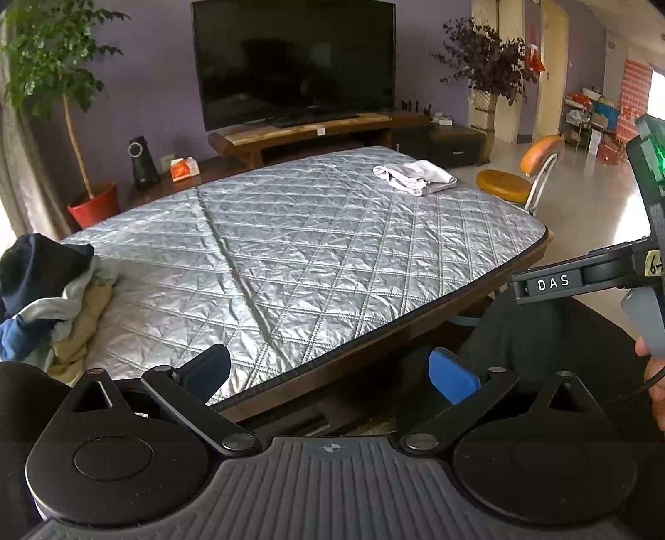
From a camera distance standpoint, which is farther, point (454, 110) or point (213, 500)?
point (454, 110)

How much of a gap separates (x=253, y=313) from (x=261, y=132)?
94.4cm

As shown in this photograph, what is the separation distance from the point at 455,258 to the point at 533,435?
1.070 ft

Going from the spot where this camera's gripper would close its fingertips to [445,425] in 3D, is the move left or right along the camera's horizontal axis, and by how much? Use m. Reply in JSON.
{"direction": "right", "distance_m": 0.031}

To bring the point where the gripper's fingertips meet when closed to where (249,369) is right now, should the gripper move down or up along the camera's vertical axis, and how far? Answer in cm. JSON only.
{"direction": "down", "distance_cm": 4.4}

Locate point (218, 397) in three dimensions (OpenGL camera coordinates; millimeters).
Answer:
(-90, -99, -206)

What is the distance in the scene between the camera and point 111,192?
0.774 m

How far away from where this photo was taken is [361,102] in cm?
115.8

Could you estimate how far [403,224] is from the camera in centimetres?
41.5

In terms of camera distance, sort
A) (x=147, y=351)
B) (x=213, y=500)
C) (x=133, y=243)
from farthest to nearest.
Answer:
(x=133, y=243) > (x=147, y=351) > (x=213, y=500)

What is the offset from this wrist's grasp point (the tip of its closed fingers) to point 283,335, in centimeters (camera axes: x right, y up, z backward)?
(-4.1, -1.9, -13.1)

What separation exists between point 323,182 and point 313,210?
0.131 metres

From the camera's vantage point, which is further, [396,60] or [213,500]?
[396,60]

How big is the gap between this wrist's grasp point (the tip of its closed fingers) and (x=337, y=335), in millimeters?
133

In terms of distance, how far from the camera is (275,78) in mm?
924

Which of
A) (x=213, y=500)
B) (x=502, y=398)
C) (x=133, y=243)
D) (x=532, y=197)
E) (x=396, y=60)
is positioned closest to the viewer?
(x=213, y=500)

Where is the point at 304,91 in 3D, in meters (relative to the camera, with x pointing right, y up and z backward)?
(-0.096, 0.820, -1.016)

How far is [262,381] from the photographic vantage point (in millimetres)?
222

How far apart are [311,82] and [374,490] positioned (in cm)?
132.0

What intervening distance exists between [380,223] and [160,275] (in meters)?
0.330

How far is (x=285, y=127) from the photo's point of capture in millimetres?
1011

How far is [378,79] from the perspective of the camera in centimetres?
110.7

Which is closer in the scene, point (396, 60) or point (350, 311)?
point (350, 311)

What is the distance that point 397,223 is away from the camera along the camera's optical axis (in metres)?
0.415

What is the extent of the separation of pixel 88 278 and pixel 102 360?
0.112 meters

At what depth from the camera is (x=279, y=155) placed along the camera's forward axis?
3.350ft

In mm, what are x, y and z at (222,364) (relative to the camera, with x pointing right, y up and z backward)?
(-46, -38, -114)
